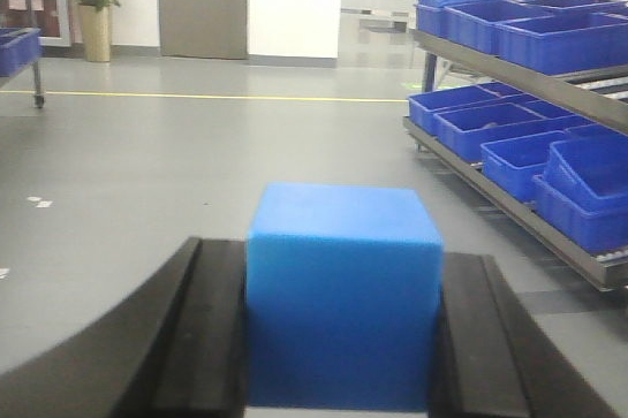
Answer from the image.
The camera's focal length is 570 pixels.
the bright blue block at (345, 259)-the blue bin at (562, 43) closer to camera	The bright blue block.
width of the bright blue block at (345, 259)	3.2 cm.
